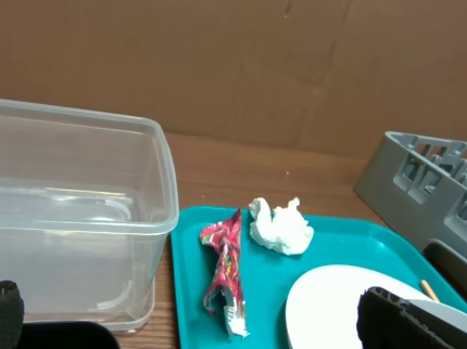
* **the white tissue seen at [284, 234] lateral position vs fingertips:** right by 9.9 centimeters
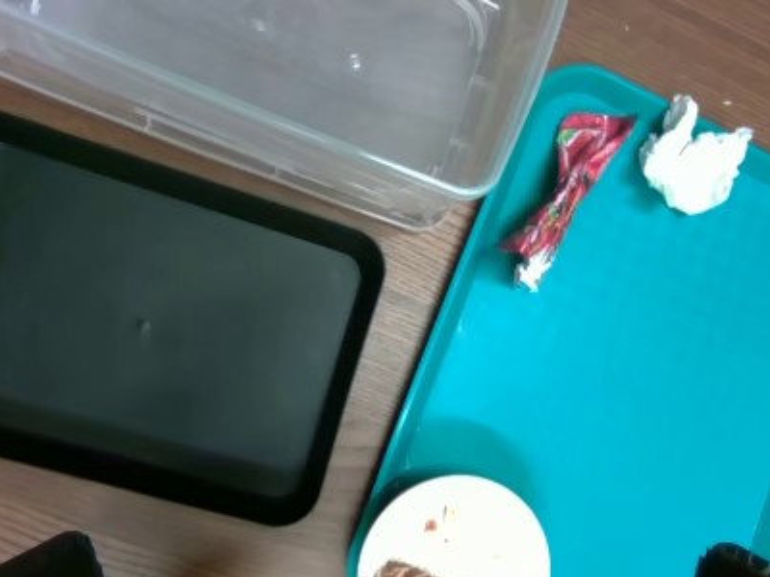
* **the white tissue lateral position vs fingertips:** right by 20.0 centimeters
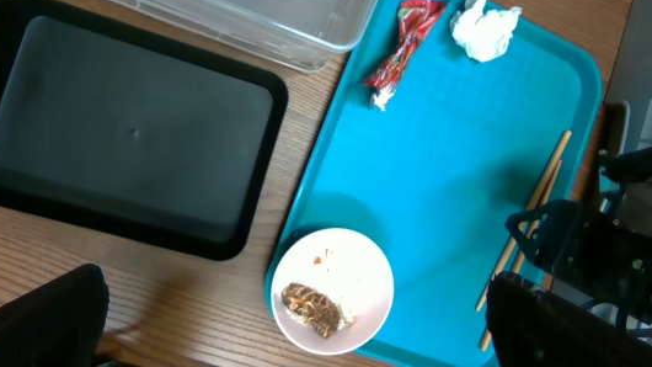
* **the white tissue seen at [482, 32] lateral position vs fingertips:** right by 19.8 centimeters
